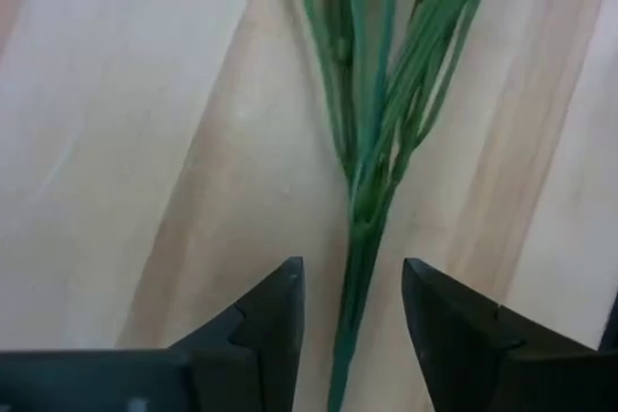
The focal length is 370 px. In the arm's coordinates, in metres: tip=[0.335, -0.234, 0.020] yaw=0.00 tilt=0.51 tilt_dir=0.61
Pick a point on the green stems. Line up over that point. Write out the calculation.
Green stems: at (370, 172)
Going straight down, the gripper lands at: (349, 271)
Offset right in the picture ~ 0.004 m
Offset up in the picture ~ 0.030 m
Picture right, in the arm's axes = (cos(yaw), sin(yaw)) = (cos(0.00), sin(0.00)) = (1.000, 0.000)
Picture up, in the arm's axes = (-sin(yaw), cos(yaw)) = (0.000, 1.000)
Move = offset right * picture right + offset up * picture up = 0.004 * (1.000, 0.000) + 0.030 * (0.000, 1.000) = (0.004, 0.030) m
New position = tip + move = (0.335, -0.234) + (0.004, 0.030) = (0.339, -0.204) m
Length of the move = sqrt(0.004**2 + 0.030**2) = 0.030 m
Lined up before the move (within 0.02 m)? 0.030 >= 0.02, so no
